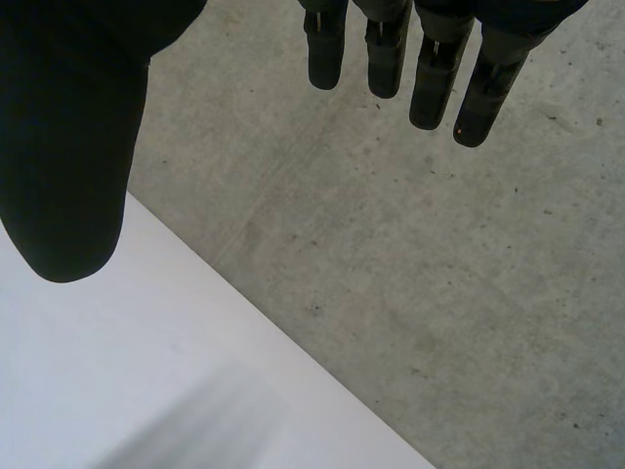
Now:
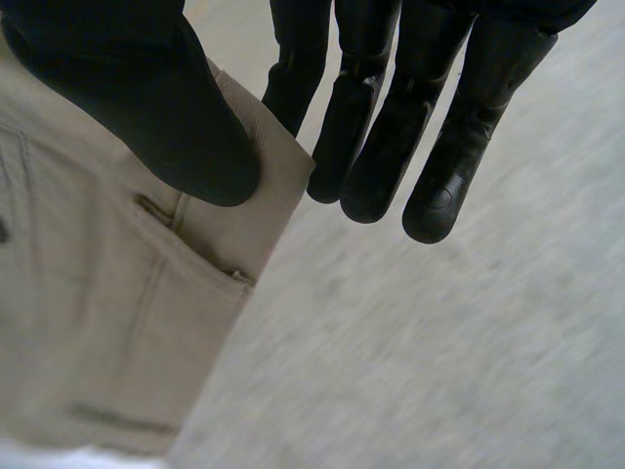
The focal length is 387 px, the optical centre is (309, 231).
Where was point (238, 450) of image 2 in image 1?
[351, 318]
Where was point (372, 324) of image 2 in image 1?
[468, 196]
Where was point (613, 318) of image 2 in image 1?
out of view
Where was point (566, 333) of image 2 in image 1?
out of view
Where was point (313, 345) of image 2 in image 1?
[412, 221]
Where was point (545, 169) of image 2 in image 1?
out of view
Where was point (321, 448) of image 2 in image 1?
[427, 311]
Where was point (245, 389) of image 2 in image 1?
[352, 266]
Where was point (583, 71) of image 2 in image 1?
out of view
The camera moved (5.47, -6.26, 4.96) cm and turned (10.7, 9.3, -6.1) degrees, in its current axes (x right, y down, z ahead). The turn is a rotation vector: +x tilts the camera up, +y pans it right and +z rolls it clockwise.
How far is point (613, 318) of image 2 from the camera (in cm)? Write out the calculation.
Match in image 1: out of view, so can't triangulate
Depth ≈ 58.3 cm
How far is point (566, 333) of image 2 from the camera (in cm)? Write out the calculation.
Match in image 1: out of view, so can't triangulate
Depth ≈ 58.5 cm
